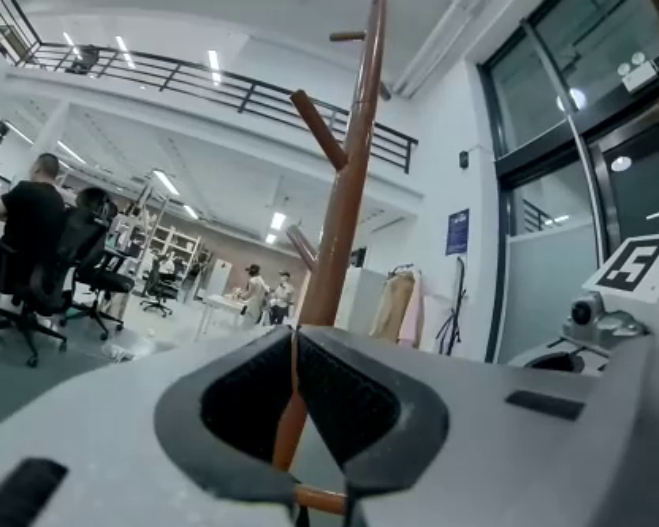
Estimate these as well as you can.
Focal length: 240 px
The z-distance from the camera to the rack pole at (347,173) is 0.7 feet.
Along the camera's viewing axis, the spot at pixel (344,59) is 10.5 feet out.
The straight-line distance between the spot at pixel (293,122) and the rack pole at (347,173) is 11.0 feet.
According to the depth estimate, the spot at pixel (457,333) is 5.5 feet from the camera.
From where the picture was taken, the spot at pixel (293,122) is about 9.7 feet away.
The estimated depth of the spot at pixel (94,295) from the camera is 6.0 feet.
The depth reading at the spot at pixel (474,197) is 7.4 feet.
